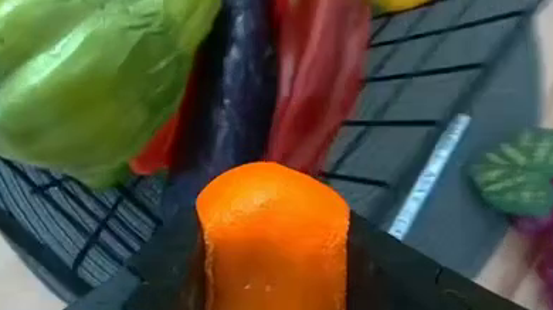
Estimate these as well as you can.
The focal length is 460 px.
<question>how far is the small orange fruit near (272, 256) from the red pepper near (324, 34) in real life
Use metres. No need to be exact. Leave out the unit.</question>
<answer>0.09</answer>
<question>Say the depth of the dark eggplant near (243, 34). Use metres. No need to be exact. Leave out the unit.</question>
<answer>0.18</answer>
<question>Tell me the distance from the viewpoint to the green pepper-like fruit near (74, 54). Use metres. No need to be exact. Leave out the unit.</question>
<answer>0.12</answer>
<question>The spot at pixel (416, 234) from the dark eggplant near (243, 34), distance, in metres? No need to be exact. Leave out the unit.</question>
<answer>0.18</answer>
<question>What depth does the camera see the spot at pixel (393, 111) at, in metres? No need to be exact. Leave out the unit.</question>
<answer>0.30</answer>
